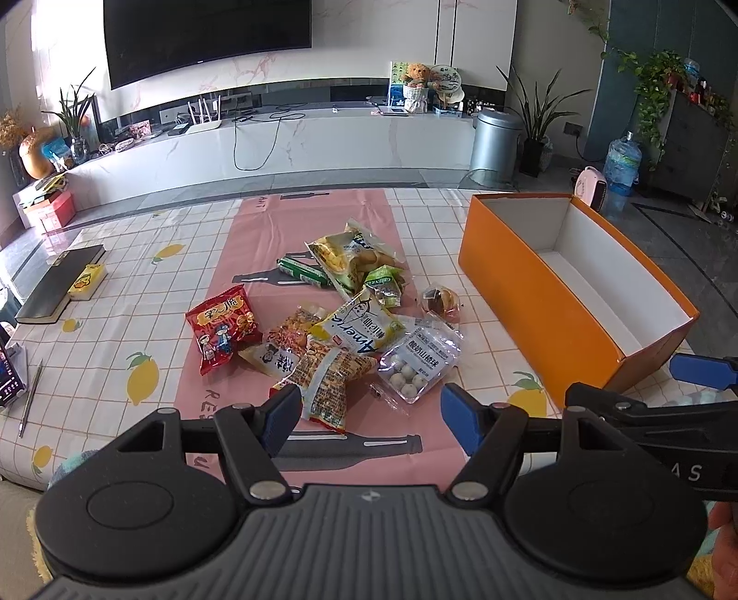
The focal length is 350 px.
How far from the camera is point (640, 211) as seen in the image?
180.2 cm

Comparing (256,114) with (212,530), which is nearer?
(212,530)

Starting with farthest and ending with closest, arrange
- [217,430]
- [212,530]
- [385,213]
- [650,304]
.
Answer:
1. [385,213]
2. [650,304]
3. [217,430]
4. [212,530]

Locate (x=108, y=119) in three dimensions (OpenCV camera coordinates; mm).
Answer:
(-1673, -1207, 1456)

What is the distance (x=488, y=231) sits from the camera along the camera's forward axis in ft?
1.38

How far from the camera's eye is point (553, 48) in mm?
1517

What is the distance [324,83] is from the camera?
168.7 cm

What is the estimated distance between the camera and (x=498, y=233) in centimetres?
39.9

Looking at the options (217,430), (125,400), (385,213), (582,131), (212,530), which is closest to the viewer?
(212,530)

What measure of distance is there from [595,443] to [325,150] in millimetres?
1880

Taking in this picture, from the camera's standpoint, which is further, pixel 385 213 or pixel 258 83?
pixel 258 83

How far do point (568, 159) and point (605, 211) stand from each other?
0.68 meters

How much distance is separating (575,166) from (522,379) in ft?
8.27

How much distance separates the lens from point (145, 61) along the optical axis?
47.88 inches

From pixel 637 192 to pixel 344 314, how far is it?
9.559 feet

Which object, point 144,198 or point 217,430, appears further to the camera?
point 144,198

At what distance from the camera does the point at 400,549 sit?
4.5cm

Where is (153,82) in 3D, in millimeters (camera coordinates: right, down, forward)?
(-1278, -1333, 1387)

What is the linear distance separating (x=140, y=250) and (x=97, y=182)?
1.69 metres

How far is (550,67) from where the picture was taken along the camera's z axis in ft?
5.32

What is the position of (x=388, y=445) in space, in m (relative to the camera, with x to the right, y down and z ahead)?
(0.017, 0.130, 0.311)

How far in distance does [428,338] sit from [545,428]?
286 mm

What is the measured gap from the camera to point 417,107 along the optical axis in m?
1.70
